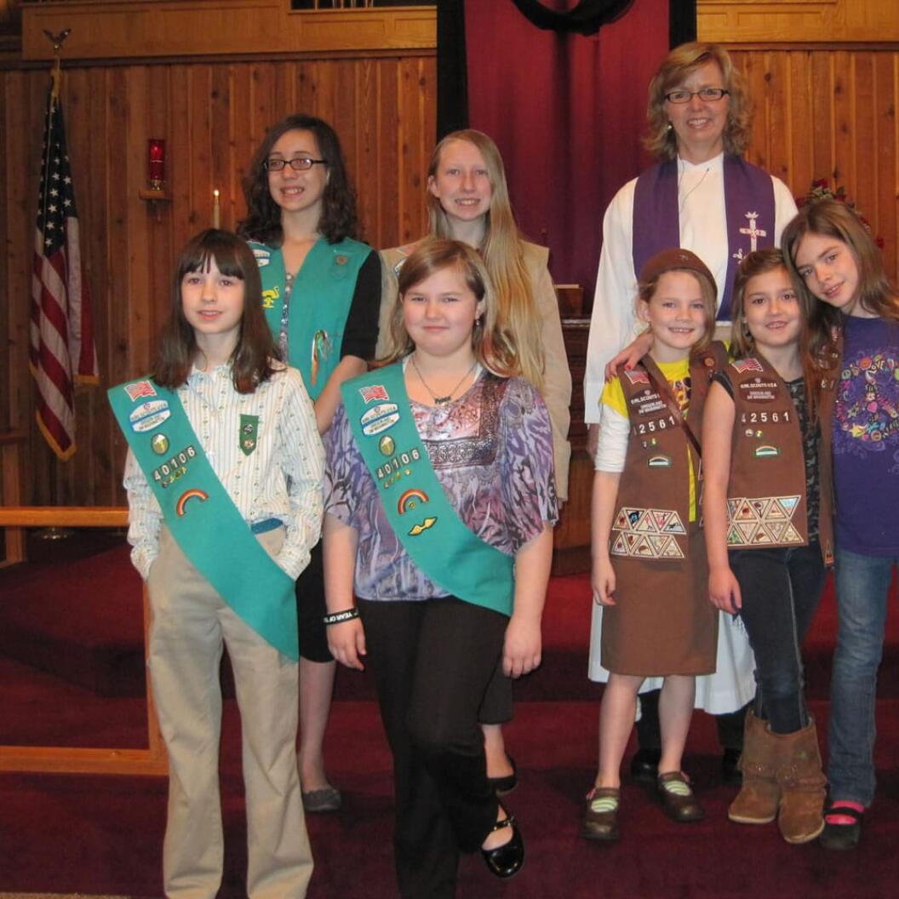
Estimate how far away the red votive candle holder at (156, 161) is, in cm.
652.3
